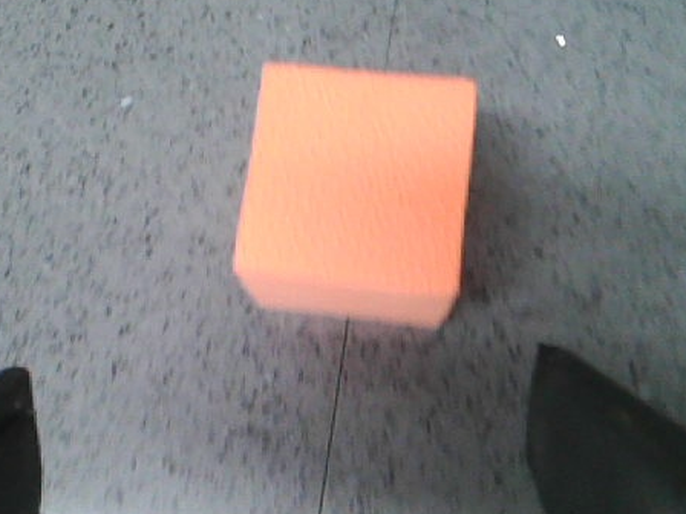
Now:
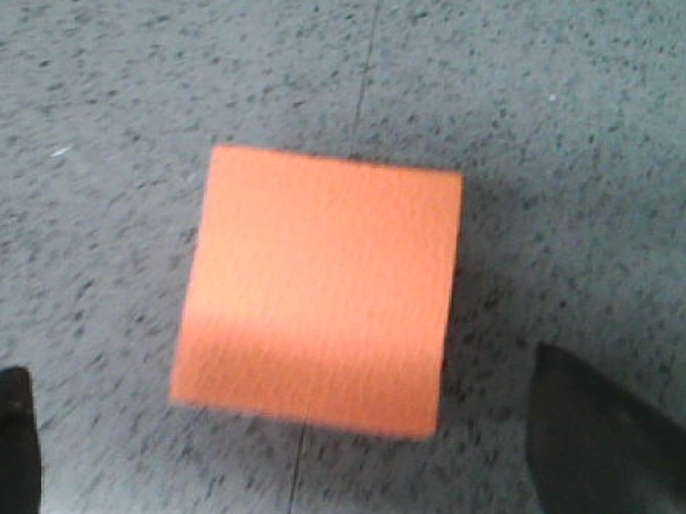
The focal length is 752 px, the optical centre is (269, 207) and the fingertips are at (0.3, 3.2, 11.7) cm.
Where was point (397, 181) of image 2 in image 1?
[419, 87]
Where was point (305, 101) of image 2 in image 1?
[339, 50]
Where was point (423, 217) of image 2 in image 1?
[442, 121]
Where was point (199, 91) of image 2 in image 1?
[246, 44]
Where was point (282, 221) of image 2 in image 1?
[322, 122]
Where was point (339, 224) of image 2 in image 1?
[370, 130]
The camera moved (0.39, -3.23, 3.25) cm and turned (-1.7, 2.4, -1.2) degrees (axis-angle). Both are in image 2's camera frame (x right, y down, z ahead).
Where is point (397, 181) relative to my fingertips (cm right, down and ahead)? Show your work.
Match in image 1: (419, 87)
Lens distortion: small
Corrected for the turn = (419, 87) rotated by (1.7, -2.4, 1.2) degrees = (390, 68)
Disparity in y = 68 - 181 = -113 px
Pixels from centre = 68 - 207 = -139 px
Depth = (focal length × move down - pixels from centre × move ahead) / disparity = (752 × (-3.23) - (-139) × 3.25) / (-113) = (-2428.96 - (-451.75)) / (-113) = -1977.21 / (-113) = 17.5 cm
Right of the camera = (x - centre x) × depth / focal length = (397 - 269) × 17.5 / 752 = 3.0 cm
Down from the camera = (y - centre y) × depth / focal length = (181 - 207) × 17.5 / 752 = -0.6 cm
Offset = (right, down, depth) - fingertips = (3.0, -0.6, 17.5) - (0.3, 3.2, 11.7) = (2.7, -3.8, 5.8) cm
Between the fingers? no
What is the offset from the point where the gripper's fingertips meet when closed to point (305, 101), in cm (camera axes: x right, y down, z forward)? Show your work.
Match in image 1: (339, 50)
Lens distortion: small
Corrected for the turn = (339, 50) rotated by (1.7, -2.4, 1.2) degrees = (311, 28)
Disparity in y = 28 - 101 = -73 px
Pixels from centre = 28 - 207 = -179 px
Depth = (focal length × move down - pixels from centre × move ahead) / disparity = (752 × (-3.23) - (-179) × 3.25) / (-73) = (-2428.96 - (-581.75)) / (-73) = -1847.21 / (-73) = 25.3 cm
Right of the camera = (x - centre x) × depth / focal length = (305 - 269) × 25.3 / 752 = 1.2 cm
Down from the camera = (y - centre y) × depth / focal length = (101 - 207) × 25.3 / 752 = -3.6 cm
Offset = (right, down, depth) - fingertips = (1.2, -3.6, 25.3) - (0.3, 3.2, 11.7) = (0.9, -6.8, 13.6) cm
Between the fingers? no
